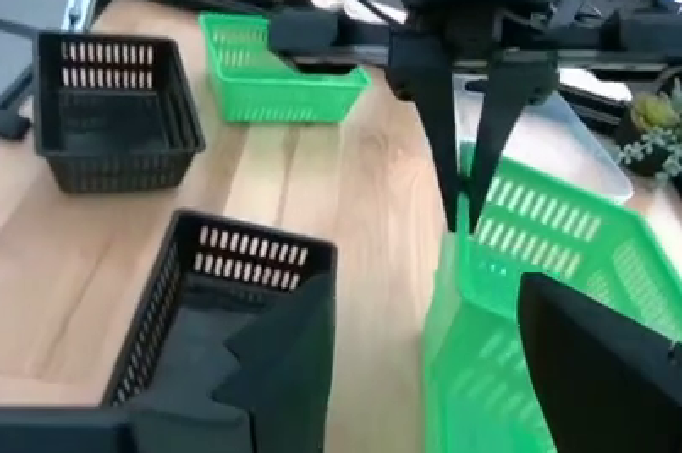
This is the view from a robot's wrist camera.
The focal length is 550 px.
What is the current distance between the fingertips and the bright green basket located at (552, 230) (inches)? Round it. My estimate: 9 inches.
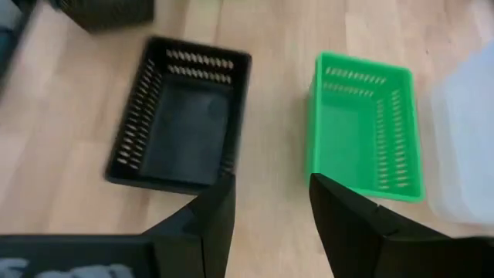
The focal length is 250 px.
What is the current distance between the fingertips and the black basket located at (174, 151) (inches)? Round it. My estimate: 8 inches.
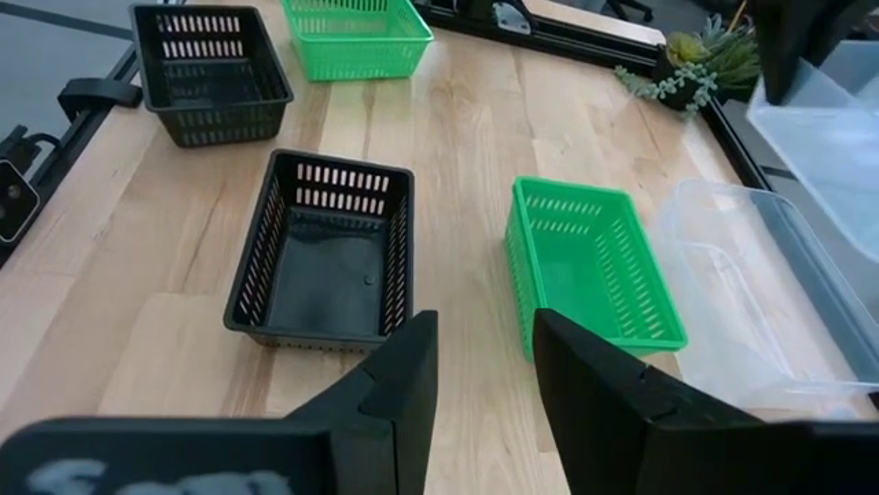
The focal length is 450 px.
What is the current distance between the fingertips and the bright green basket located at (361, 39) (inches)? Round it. My estimate: 17 inches.
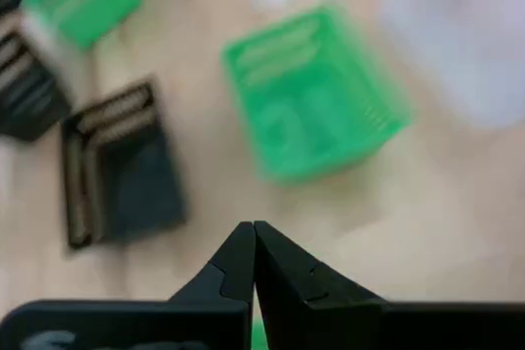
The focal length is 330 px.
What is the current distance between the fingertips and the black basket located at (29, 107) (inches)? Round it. My estimate: 14 inches.
